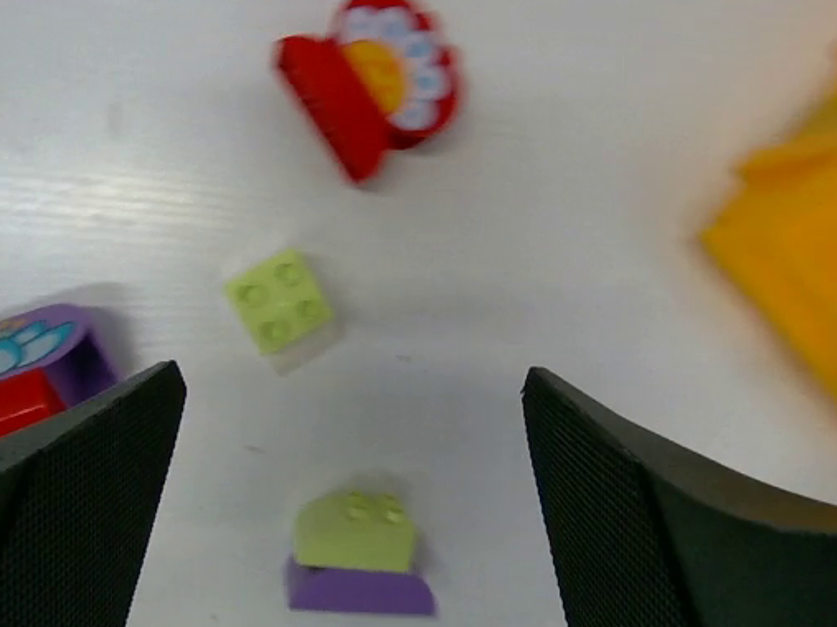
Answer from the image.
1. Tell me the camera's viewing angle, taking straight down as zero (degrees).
16
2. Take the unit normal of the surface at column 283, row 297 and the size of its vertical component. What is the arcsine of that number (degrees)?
90
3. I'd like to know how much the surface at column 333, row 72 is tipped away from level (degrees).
0
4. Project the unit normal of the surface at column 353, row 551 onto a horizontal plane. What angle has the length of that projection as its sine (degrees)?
4
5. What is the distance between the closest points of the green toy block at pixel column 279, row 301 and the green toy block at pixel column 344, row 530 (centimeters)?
7.2
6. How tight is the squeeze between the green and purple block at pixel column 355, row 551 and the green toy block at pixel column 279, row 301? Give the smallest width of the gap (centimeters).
7.2
